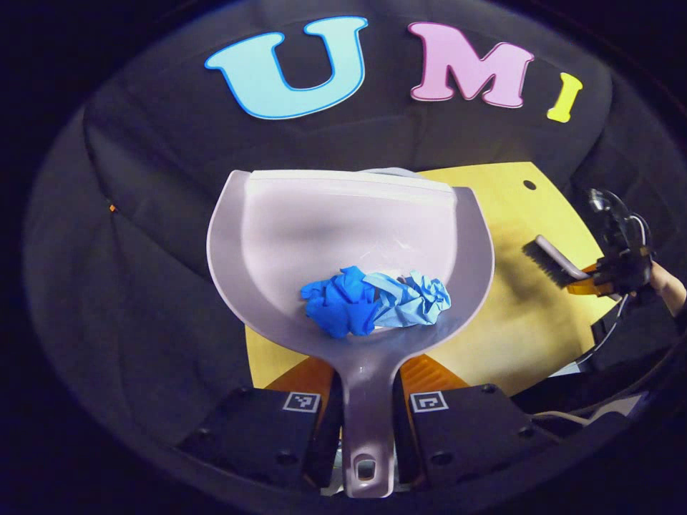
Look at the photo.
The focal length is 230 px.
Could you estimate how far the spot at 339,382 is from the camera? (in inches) 4
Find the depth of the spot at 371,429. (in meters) 0.08
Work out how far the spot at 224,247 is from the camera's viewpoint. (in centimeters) 14
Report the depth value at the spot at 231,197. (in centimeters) 16
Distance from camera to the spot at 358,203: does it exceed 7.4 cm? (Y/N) Y.
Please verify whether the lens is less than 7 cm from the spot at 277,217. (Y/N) N.
